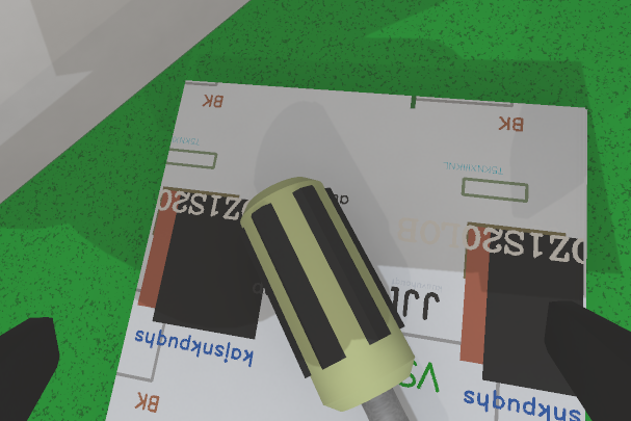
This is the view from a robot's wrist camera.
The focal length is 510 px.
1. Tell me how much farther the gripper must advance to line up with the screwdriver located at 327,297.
Around 12mm forward.
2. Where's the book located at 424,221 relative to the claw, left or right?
From what I can see, right.
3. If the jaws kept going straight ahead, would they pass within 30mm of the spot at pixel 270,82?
no
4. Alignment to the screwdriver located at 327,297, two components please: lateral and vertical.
The move is 6mm to the right and 0mm up.
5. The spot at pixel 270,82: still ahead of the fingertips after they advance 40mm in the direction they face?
yes
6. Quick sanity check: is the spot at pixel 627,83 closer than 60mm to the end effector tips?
no
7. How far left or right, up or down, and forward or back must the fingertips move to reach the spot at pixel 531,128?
Roughly 66mm to the right, 32mm up and 50mm forward.
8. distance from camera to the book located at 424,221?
Depth: 143mm.
